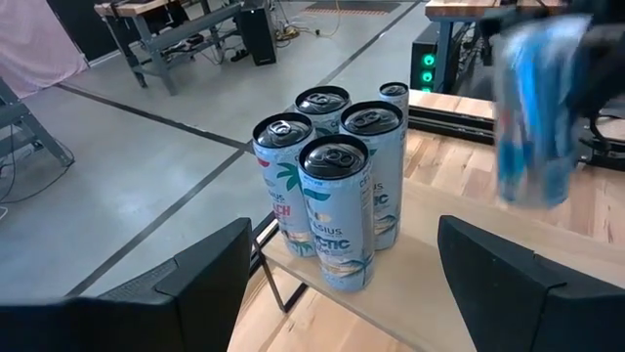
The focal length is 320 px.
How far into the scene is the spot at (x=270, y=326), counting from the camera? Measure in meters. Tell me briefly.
0.46 m or so.

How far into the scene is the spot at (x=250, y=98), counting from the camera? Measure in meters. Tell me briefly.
2.98 m or so.

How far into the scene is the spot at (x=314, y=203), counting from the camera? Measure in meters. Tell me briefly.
0.24 m or so.

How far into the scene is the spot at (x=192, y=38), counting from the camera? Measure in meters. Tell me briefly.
3.72 m or so.

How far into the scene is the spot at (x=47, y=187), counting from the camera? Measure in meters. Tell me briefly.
2.34 m or so.

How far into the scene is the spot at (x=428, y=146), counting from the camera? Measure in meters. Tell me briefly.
0.71 m or so.

